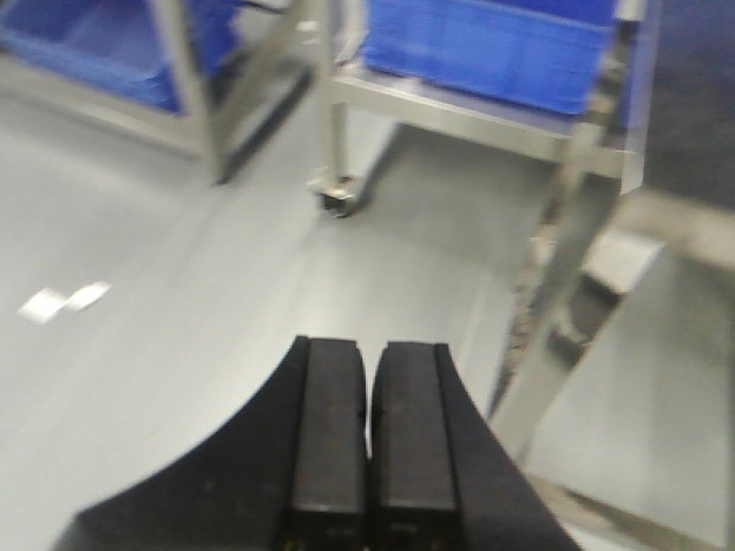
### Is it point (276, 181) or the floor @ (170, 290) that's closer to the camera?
the floor @ (170, 290)

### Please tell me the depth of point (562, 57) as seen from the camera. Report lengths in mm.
945 millimetres

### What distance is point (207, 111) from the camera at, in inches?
47.9 inches

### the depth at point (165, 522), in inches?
2.8 inches

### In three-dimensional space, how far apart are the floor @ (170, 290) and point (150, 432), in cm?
25.6 centimetres

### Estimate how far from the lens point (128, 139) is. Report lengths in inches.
55.9 inches

